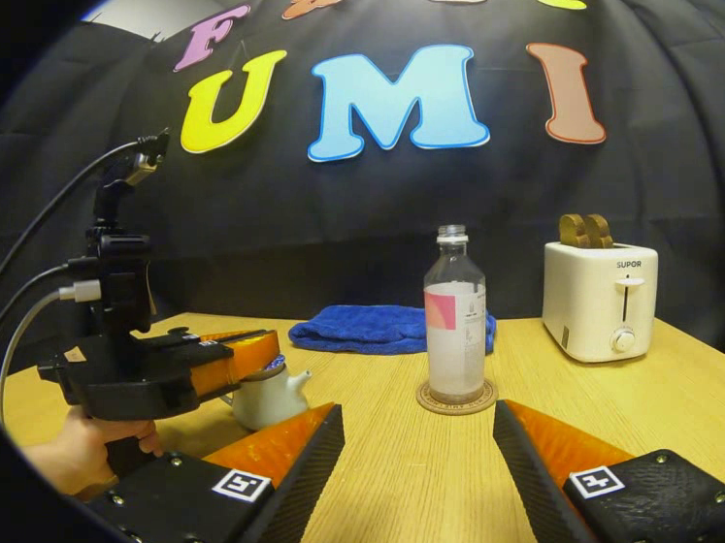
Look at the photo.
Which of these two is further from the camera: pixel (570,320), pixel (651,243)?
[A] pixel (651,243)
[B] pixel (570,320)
A
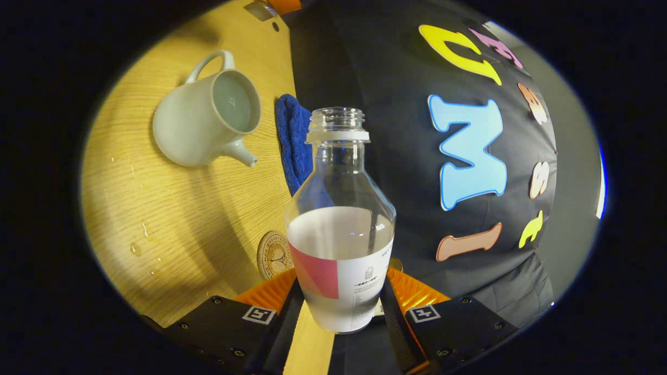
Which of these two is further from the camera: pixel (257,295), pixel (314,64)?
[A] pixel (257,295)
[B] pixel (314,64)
B
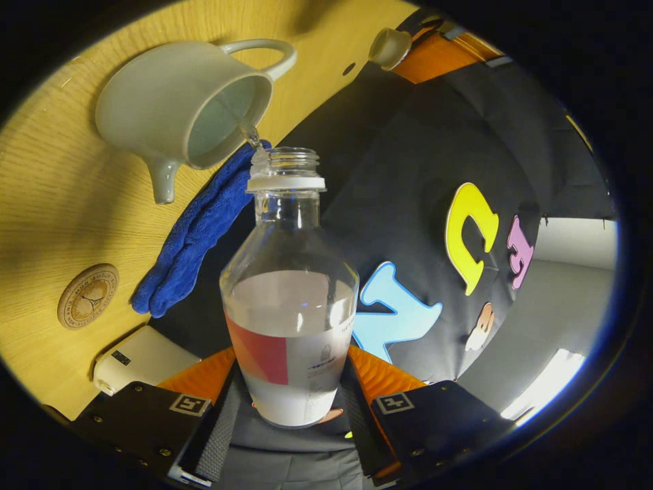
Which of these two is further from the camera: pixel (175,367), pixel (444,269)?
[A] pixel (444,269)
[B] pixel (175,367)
A
